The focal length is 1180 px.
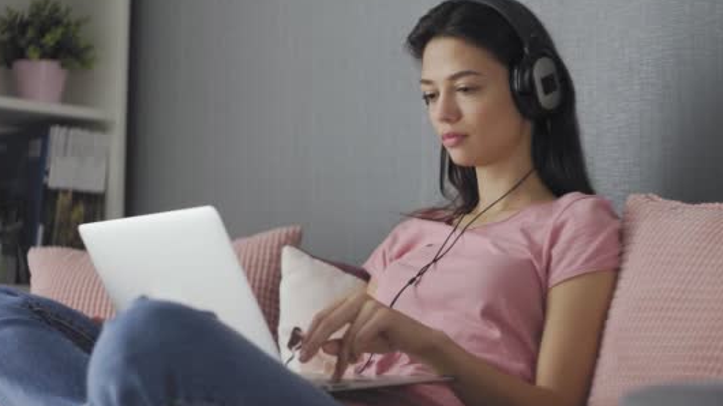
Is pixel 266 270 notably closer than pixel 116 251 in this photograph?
No

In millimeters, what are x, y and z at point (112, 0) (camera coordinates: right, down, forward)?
(-635, -516, 3016)

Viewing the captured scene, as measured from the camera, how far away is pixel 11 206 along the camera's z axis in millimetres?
2871

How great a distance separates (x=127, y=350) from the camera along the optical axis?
0.97 meters

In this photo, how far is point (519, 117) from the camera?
1708 mm

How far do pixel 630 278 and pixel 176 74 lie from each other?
170cm

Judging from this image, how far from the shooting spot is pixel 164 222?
1.39 metres

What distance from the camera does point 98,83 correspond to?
3.04 metres

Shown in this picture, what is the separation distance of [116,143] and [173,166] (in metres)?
0.19

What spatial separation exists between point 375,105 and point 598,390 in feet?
3.46

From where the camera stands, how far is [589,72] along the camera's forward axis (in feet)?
6.11

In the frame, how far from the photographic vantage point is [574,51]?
189 cm

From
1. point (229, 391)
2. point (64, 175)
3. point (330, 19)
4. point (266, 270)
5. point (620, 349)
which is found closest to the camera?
point (229, 391)

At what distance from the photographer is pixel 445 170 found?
6.85 feet

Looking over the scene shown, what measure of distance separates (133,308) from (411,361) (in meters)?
0.62

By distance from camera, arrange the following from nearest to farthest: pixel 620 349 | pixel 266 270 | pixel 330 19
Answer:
1. pixel 620 349
2. pixel 266 270
3. pixel 330 19

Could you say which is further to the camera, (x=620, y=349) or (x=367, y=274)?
(x=367, y=274)

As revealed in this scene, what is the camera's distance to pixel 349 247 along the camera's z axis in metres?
2.32

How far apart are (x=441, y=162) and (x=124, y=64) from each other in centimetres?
129

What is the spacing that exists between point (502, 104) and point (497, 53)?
0.07m

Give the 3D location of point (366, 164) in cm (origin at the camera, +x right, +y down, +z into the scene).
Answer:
(1, -8, 231)

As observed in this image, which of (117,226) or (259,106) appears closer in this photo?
(117,226)

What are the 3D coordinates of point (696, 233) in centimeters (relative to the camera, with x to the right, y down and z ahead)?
(39, 4, 138)
